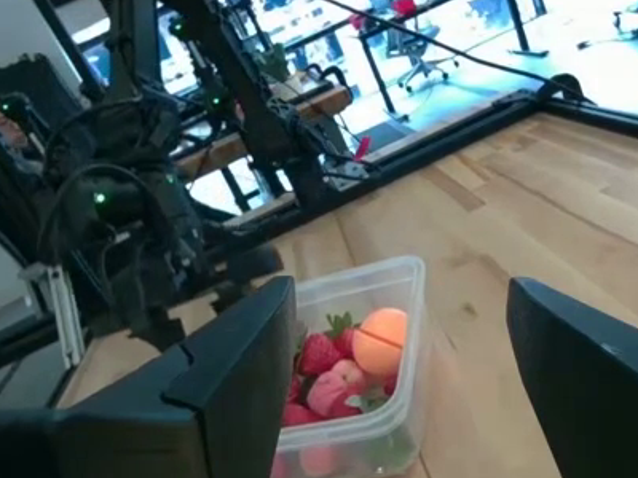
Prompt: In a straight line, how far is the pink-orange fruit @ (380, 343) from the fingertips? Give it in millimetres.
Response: 285

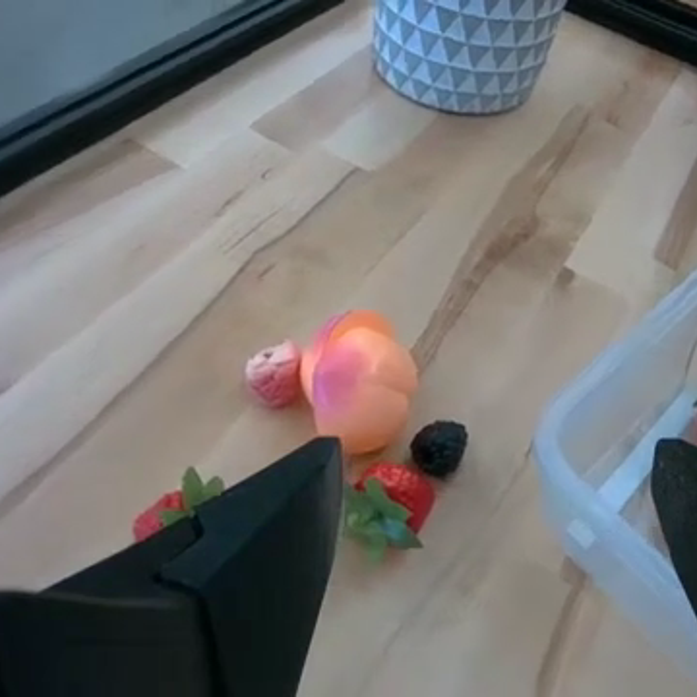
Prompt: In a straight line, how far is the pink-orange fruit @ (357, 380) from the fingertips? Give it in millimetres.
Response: 166

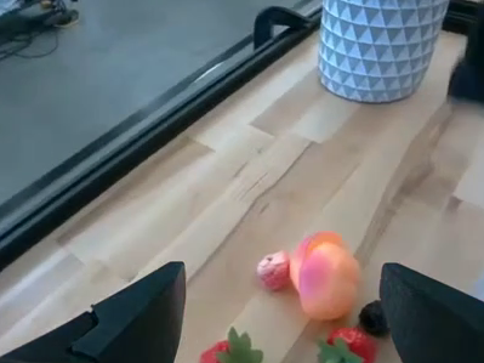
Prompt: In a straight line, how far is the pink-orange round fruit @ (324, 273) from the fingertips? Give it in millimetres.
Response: 176

